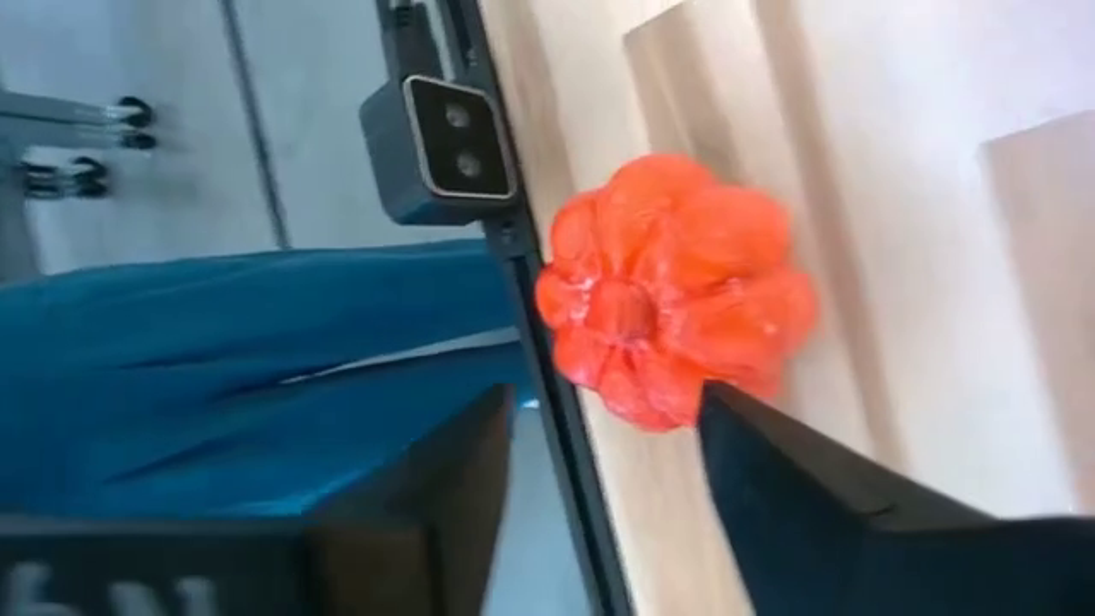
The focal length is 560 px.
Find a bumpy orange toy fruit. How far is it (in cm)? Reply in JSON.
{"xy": [678, 307], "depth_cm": 13.6}
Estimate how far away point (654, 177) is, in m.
0.145
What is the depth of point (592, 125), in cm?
20.5
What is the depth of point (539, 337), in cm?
23.0
